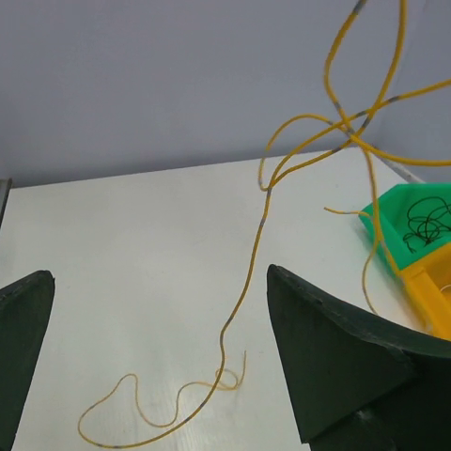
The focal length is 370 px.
**Question:** How far would my fingertips travel in a straight line to get to the yellow plastic bin seen at (x=436, y=281) (m)? Reply in plain English.
**Answer:** Close to 0.446 m.

